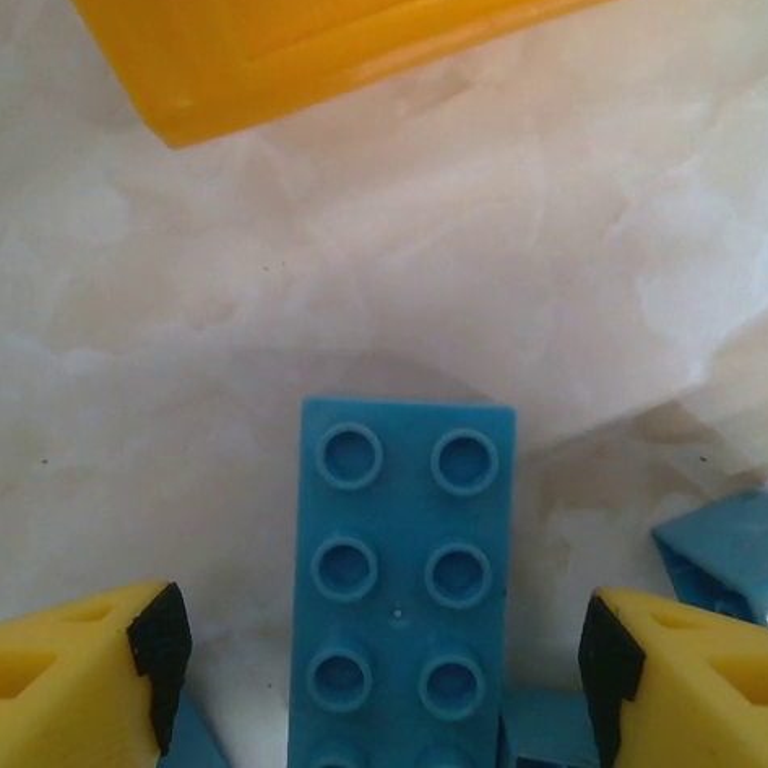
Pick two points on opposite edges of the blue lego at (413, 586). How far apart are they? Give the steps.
Physical size ≈ 3.0 cm
Opposite edges: (296, 582), (506, 590)
Size in pixels = sqrt((506 - 296)^2 + (590 - 582)^2) = 210 px
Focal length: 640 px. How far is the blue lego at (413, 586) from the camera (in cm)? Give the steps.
Distance from the camera = focal length * physical size / size in pixels = 640 * 3.0 / 210 = 9.1 cm
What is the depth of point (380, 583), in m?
0.093
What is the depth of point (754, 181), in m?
0.109
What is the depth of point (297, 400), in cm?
11.3
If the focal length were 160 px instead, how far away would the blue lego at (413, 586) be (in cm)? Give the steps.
Distance from the camera = focal length * physical size / size in pixels = 160 * 3.0 / 210 = 2.3 cm
